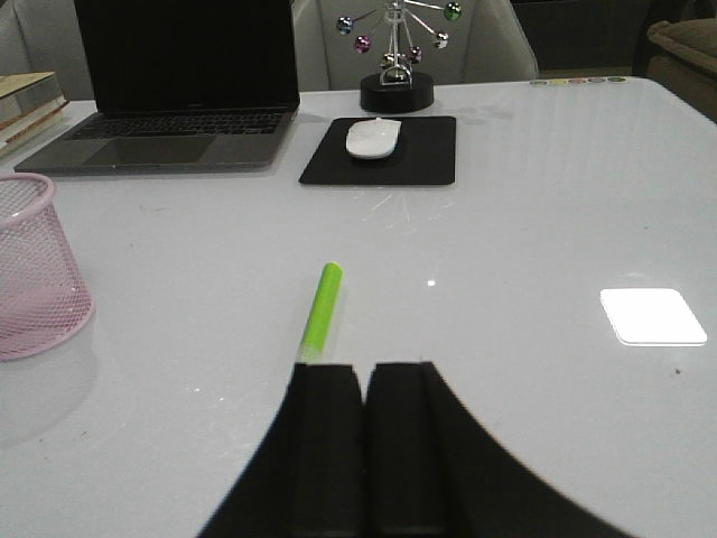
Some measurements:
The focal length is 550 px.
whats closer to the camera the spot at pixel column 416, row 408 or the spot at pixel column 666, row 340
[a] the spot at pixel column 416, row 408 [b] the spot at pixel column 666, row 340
[a] the spot at pixel column 416, row 408
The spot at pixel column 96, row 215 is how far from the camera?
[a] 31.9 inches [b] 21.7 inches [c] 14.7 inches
[b] 21.7 inches
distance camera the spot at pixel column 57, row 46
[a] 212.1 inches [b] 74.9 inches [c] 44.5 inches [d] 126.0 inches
[c] 44.5 inches
